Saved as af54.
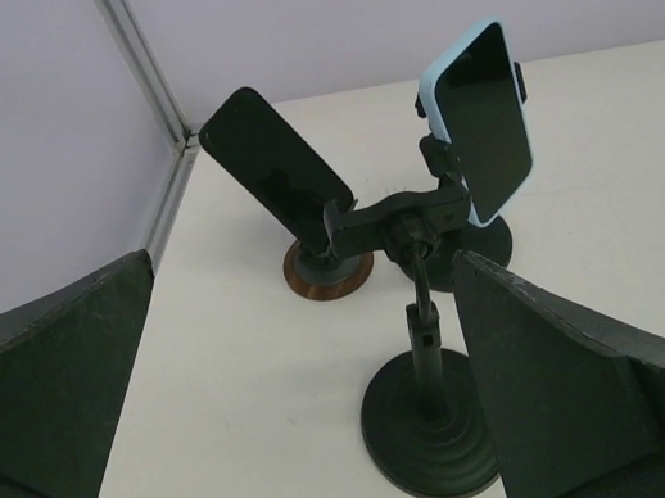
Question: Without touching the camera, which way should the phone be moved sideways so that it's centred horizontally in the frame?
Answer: left

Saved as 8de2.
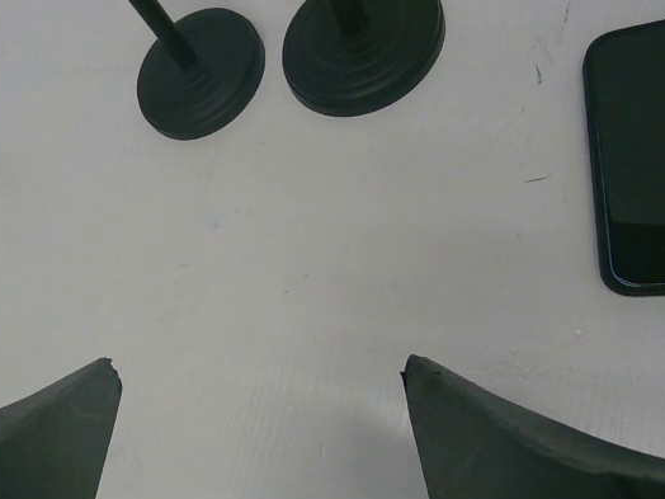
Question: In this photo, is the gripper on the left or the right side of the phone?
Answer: left

